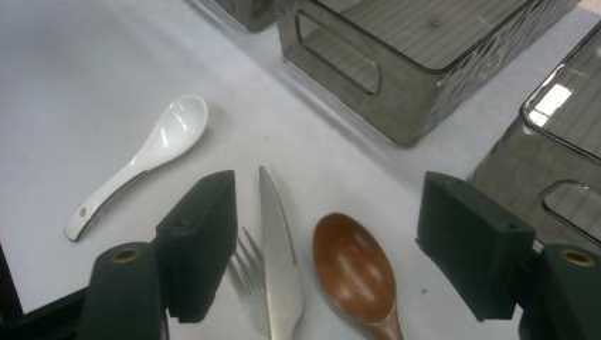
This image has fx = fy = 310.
Need to know the nearer one: pixel (x=153, y=29) or the knife at (x=279, y=255). Answer in a sentence.
Answer:
The knife at (x=279, y=255) is in front.
Give me the depth of pixel (x=27, y=241). A rough figure will do. Answer in a sentence.
Answer:
It's 217mm away.
What's the camera depth reading for pixel (x=129, y=157)? A rough figure will do. Answer in a sentence.
Answer:
Pixel (x=129, y=157) sits about 245mm away.
Is pixel (x=270, y=275) farther from the camera than pixel (x=31, y=156), or is it the other way around? Answer in a sentence.
Answer:
Pixel (x=31, y=156) lies farther out.
Depth to pixel (x=362, y=75), please. A rough figure will do. Tell me briefly.
Answer:
Maybe 263mm.
